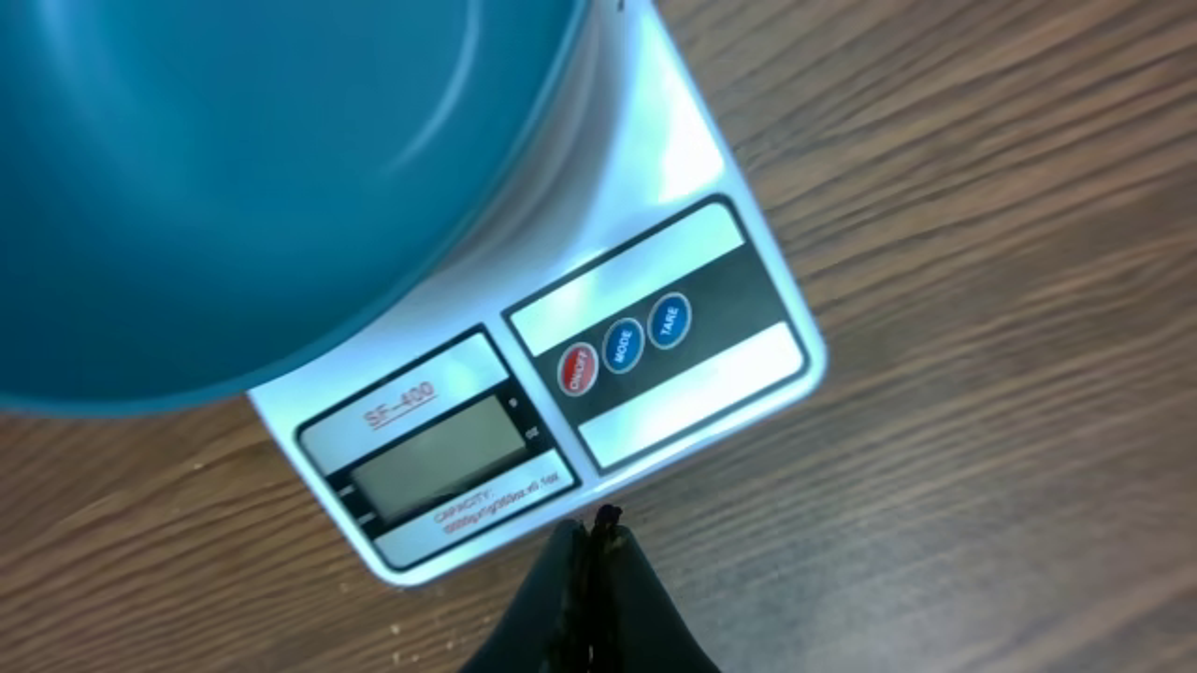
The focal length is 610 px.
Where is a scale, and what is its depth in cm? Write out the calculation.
Location: (659, 356)
Edges: (268, 423), (741, 178)
Span in the image = √((741 - 268)² + (423 - 178)²) = 533 px
Actual span ≈ 15.0 cm
Depth = focal length · actual span / span in the image = 610 · 15.0 / 533 = 17.2 cm
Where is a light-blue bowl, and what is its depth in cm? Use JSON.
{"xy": [244, 169], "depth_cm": 14.9}
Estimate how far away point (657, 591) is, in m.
0.070
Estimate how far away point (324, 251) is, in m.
0.141
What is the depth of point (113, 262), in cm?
13.1
